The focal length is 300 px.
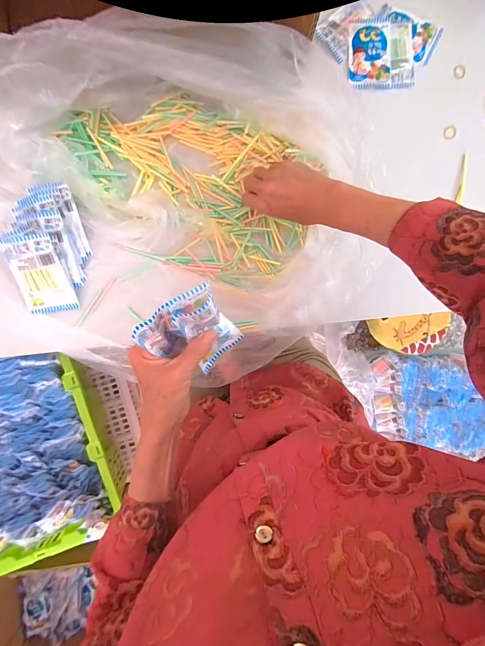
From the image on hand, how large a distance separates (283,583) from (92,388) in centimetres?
67.7

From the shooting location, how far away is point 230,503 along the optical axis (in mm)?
275

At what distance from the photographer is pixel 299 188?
35.8 cm

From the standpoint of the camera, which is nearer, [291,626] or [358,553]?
[291,626]

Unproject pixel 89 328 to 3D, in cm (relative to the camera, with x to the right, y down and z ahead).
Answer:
(-22.6, 0.8, 44.2)

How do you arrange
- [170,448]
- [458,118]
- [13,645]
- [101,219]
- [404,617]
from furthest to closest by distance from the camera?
[13,645]
[458,118]
[101,219]
[170,448]
[404,617]

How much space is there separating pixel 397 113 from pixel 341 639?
2.096 ft

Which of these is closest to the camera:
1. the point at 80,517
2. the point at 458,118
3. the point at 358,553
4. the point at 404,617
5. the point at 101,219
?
the point at 404,617

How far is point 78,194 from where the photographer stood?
0.412 metres

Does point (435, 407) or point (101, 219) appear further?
point (435, 407)

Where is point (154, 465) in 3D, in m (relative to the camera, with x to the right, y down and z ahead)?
(-0.092, 0.149, 0.314)

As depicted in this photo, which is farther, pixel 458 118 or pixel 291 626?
pixel 458 118

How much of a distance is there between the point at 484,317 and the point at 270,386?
12.38 inches

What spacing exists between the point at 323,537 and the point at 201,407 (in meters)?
0.332

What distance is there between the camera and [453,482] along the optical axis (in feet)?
0.680

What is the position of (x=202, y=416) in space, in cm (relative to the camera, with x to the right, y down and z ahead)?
(-6.9, 16.2, 51.9)

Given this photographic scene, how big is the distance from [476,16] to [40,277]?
0.804 meters

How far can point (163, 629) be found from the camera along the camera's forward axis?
0.211m

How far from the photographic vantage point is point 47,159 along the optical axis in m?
0.404

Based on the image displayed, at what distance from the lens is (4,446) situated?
0.613m

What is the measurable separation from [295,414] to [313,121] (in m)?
0.377

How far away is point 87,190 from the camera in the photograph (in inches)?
16.19

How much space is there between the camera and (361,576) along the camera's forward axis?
0.193 metres
